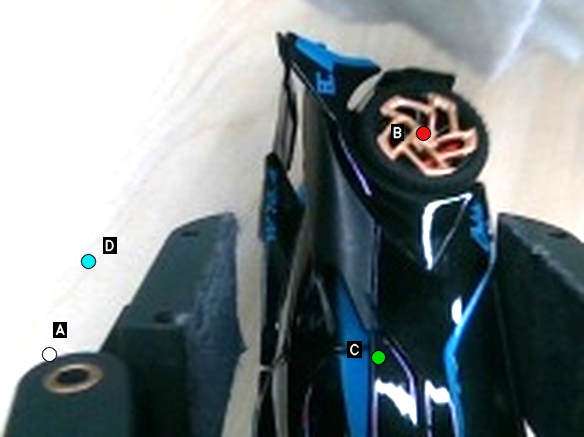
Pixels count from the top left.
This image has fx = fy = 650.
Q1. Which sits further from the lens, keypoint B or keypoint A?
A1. Keypoint A

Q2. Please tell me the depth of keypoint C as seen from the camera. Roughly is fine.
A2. 8 centimeters

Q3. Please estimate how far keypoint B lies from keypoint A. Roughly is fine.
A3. 10 centimeters

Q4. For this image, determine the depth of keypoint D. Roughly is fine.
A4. 16 centimeters

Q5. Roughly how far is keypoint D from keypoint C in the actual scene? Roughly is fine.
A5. 10 centimeters

